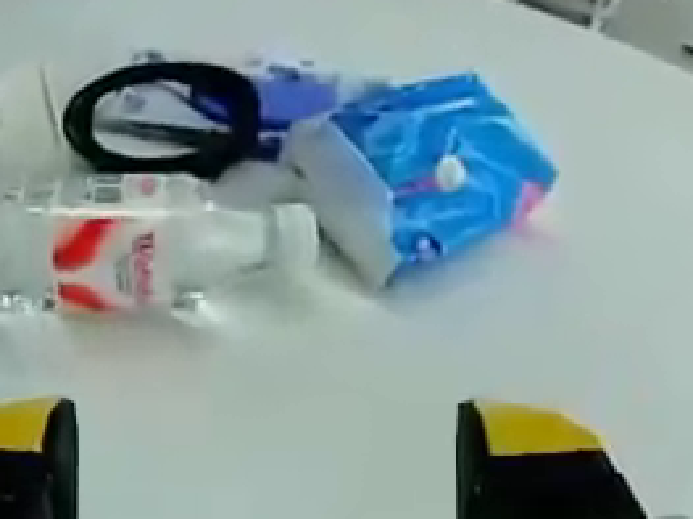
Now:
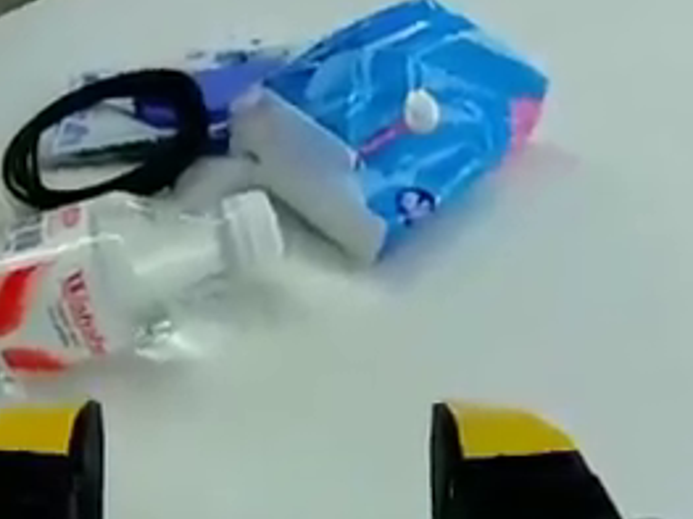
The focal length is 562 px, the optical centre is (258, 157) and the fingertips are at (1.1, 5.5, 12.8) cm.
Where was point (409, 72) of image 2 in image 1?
[449, 139]
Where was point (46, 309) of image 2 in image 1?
[114, 258]
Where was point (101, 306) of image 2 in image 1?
[159, 267]
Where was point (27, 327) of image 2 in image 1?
[92, 269]
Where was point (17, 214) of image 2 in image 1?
[73, 165]
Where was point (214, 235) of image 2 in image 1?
[264, 232]
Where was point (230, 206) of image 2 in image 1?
[282, 212]
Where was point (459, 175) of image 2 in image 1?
[466, 232]
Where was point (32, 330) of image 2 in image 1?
[95, 272]
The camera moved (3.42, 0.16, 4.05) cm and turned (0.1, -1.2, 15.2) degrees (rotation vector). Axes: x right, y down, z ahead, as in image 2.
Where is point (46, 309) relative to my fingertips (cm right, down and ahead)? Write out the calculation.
In image 1: (114, 258)
Lens distortion: too large to triangulate
Depth by eye ≈ 19.3 cm
Right of the camera ≈ -7.9 cm
Down from the camera ≈ 5.7 cm
Offset = (right, down, depth) - fingertips = (-7.9, 5.7, 19.3) - (1.1, 5.5, 12.8) = (-9.0, 0.2, 6.5) cm
Between the fingers? no
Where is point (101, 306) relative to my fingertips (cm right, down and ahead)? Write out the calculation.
In image 1: (159, 267)
Lens distortion: small
Corrected for the turn = (159, 267) rotated by (-0.1, 1.2, -15.2) degrees = (203, 288)
Shift in x = 203 - 101 = 102 px
Pixels from centre = 203 - 258 = -55 px
Depth = (focal length · move right - pixels from centre · move ahead) / shift = (562 · 3.42 - (-55) · 4.05) / 102 = (1922.04 - (-222.75)) / 102 = 2144.79 / 102 = 21.0 cm
Right of the camera ≈ -6.2 cm
Down from the camera ≈ 5.9 cm
Offset = (right, down, depth) - fingertips = (-6.2, 5.9, 21.0) - (1.1, 5.5, 12.8) = (-7.3, 0.4, 8.2) cm
Between the fingers? no
